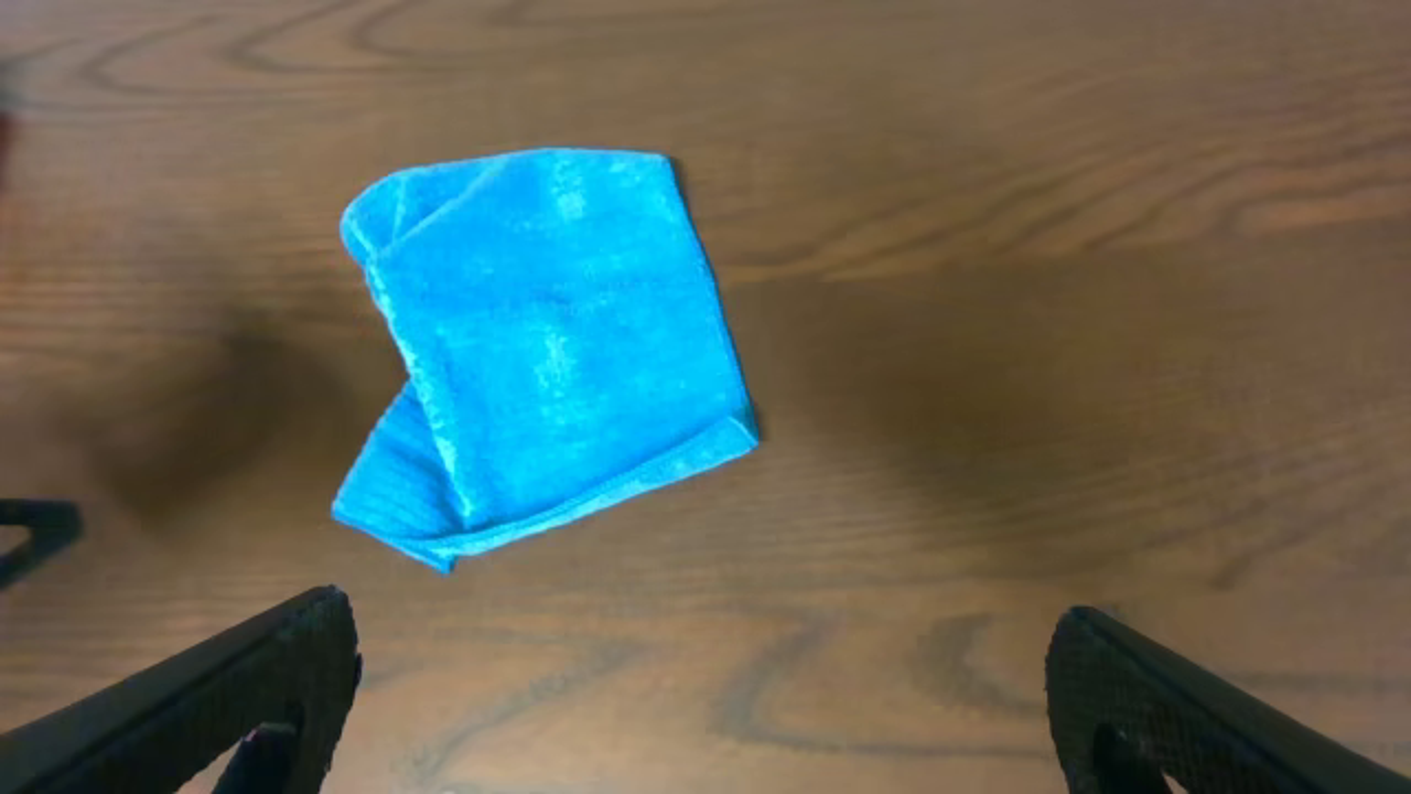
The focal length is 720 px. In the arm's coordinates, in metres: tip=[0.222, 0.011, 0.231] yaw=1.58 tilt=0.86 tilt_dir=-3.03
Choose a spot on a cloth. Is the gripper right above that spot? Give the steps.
Cloth: at (569, 404)
Where the gripper would land: (764, 699)
Gap right in the picture ≈ -0.094 m
Gap up in the picture ≈ 0.137 m
Picture right, in the arm's axes = (cos(yaw), sin(yaw)) = (cos(1.58), sin(1.58)) = (-0.009, 1.000)
Picture up, in the arm's axes = (-sin(yaw), cos(yaw)) = (-1.000, -0.009)
Move = gap right × picture right + gap up × picture up = -0.094 × (-0.009, 1.000) + 0.137 × (-1.000, -0.009) = (-0.136, -0.095) m
New position = tip + move = (0.222, 0.011) + (-0.136, -0.095) = (0.086, -0.084) m
Distance to move = √((-0.136)² + (-0.095)²) = 0.166 m
Lined up (within 0.02 m)? 0.166 ≥ 0.02, so no
